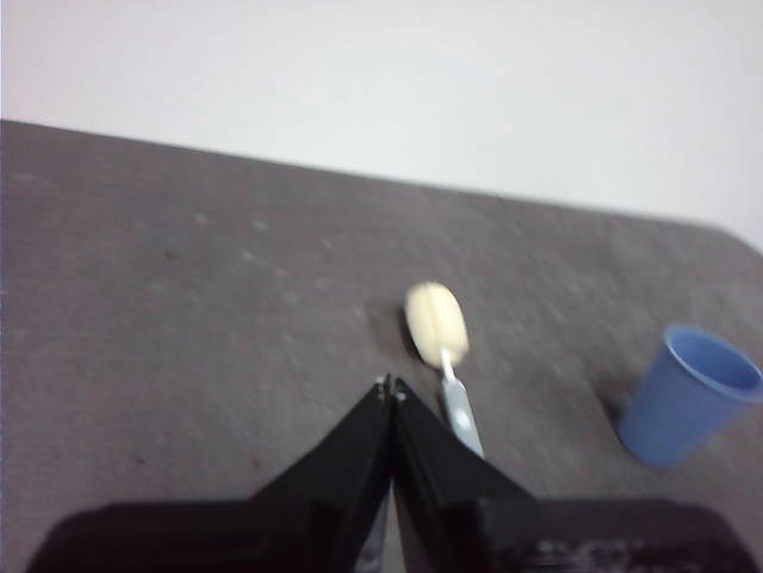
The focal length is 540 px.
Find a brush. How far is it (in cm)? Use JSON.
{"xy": [438, 340], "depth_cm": 48.3}
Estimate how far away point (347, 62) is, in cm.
71.9
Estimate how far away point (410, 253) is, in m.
0.671
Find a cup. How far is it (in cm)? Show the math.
Position in the image: (692, 398)
Edges: (654, 465), (727, 342)
Size in pixels = sqrt((727 - 654)^2 + (465 - 342)^2) = 143 px
Physical size ≈ 12.3 cm
Depth = focal length * physical size / size in pixels = 540 * 12.3 / 143 = 46.4 cm
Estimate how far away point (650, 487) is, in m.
0.453
